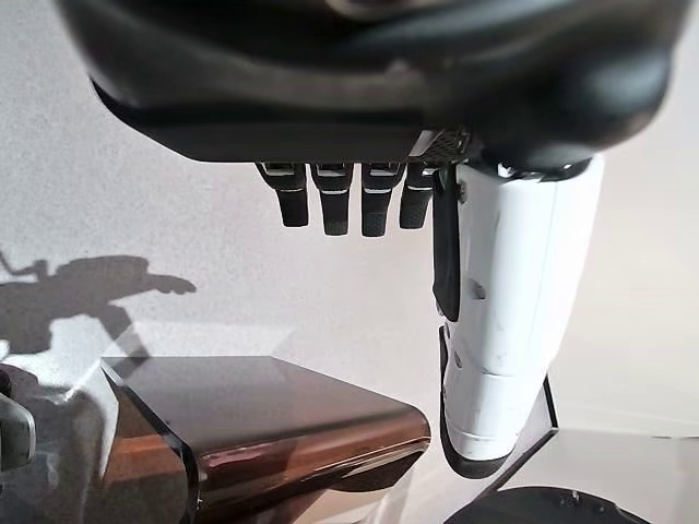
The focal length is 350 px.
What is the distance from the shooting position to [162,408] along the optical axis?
319 millimetres

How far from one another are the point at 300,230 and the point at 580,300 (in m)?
1.32

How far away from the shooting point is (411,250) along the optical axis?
1121mm

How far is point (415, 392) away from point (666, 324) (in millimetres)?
1069

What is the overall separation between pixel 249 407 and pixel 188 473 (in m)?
0.11

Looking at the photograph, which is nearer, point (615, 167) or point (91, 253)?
point (91, 253)

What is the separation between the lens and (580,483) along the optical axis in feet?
3.83

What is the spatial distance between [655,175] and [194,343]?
1641mm

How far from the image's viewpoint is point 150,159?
61.0 cm

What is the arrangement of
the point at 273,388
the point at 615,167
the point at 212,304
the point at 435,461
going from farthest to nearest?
the point at 615,167
the point at 435,461
the point at 212,304
the point at 273,388

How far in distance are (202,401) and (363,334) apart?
0.57 metres

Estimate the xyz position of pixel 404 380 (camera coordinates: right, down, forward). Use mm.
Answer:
(130, 340, 978)

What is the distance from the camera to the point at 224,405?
35.0 centimetres

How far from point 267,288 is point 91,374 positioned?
31.4 centimetres

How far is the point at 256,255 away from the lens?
72.5 centimetres

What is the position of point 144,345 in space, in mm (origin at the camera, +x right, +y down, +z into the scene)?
(-334, 136, 552)

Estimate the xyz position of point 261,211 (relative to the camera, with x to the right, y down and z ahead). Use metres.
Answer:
(-0.208, -0.102, 0.755)

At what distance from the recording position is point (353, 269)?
3.022ft

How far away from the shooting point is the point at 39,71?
1.720ft

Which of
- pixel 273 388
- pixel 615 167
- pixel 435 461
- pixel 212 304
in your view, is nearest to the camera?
pixel 273 388

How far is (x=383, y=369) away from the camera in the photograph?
92.8 cm

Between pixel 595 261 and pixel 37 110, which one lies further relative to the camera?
pixel 595 261

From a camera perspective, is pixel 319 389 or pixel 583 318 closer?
pixel 319 389
